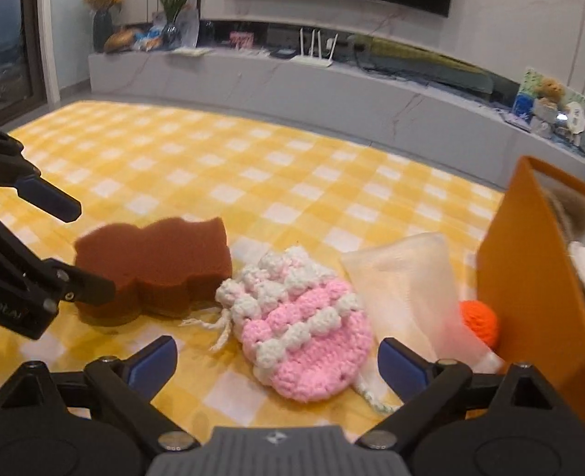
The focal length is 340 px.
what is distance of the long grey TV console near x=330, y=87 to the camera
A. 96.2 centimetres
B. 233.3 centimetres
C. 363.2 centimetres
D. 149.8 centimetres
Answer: D
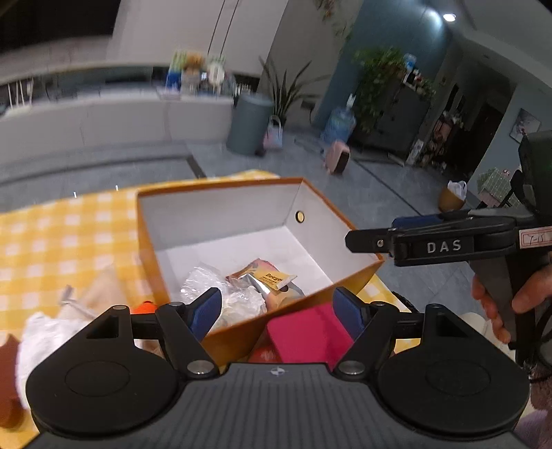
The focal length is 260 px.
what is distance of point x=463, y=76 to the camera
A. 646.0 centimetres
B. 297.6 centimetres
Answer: B
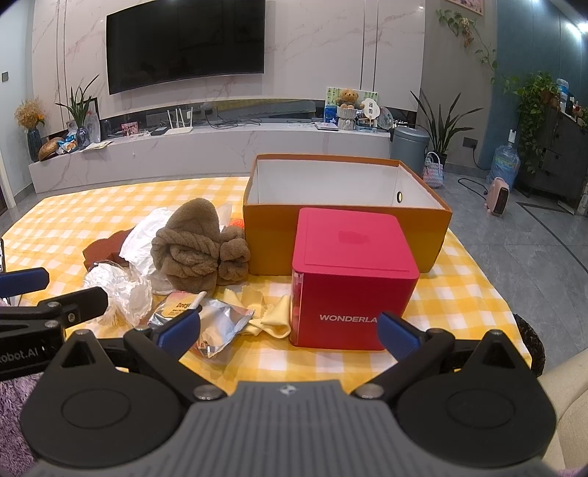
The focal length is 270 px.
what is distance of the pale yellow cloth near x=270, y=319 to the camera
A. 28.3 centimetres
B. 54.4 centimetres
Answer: A
